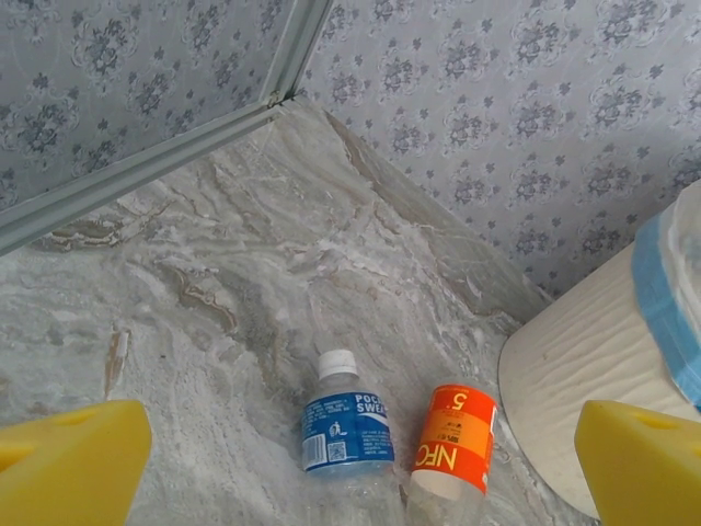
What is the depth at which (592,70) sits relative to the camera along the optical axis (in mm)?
471

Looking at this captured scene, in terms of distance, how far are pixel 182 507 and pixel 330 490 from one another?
0.106m

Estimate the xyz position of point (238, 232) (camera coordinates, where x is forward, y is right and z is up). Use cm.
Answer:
(42.4, -11.6, 3.0)

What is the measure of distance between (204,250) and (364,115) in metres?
0.341

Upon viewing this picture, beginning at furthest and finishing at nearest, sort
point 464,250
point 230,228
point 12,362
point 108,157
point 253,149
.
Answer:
1. point 464,250
2. point 253,149
3. point 108,157
4. point 230,228
5. point 12,362

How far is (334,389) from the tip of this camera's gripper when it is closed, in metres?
0.243

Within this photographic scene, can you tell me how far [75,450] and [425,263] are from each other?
0.480 m

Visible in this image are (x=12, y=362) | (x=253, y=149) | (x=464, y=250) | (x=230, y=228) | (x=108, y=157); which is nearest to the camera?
(x=12, y=362)

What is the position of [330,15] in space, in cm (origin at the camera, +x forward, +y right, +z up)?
(56.8, -3.4, 33.0)

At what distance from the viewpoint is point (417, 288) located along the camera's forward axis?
49.8 cm

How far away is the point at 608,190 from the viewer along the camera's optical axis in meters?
0.529

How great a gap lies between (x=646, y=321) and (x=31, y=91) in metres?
0.502

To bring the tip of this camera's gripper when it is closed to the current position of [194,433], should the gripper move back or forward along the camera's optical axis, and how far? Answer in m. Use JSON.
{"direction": "forward", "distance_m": 0.212}

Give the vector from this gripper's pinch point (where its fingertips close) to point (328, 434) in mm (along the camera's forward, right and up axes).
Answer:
(202, -20, -82)

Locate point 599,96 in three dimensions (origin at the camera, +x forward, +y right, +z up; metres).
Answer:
(0.481, 0.276, 0.188)

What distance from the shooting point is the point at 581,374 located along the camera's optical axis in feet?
1.227

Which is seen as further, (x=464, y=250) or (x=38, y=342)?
(x=464, y=250)

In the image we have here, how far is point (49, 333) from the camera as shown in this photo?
0.298 m

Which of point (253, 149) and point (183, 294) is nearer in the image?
point (183, 294)

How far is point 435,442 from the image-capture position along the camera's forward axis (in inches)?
13.39

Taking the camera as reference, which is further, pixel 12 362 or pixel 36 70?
pixel 36 70

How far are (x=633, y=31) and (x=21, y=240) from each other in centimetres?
59.9

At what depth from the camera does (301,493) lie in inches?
12.38

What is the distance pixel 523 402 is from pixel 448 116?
36.6 cm

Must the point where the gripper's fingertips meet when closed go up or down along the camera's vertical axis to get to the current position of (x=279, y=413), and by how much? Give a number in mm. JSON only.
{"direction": "down", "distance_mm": 84}

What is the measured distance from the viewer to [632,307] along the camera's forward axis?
1.119 ft

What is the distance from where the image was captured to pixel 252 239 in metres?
0.428
